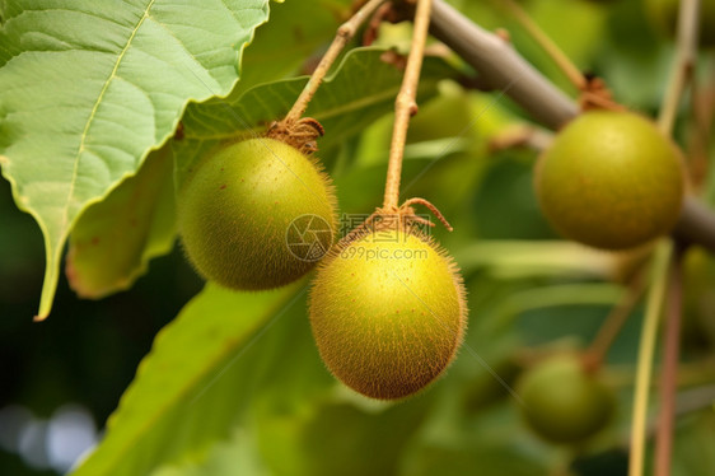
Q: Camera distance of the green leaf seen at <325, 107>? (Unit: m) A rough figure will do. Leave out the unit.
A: 0.41
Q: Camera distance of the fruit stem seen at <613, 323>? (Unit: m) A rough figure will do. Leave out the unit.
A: 0.58
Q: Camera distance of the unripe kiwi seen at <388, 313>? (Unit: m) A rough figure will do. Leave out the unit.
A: 0.34
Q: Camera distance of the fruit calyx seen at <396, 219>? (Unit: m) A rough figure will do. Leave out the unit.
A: 0.35
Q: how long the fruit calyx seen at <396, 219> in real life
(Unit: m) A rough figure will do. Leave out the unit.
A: 0.03
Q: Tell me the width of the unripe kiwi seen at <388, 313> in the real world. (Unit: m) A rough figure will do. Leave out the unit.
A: 0.04
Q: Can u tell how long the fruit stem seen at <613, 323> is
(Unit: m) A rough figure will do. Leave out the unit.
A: 0.05
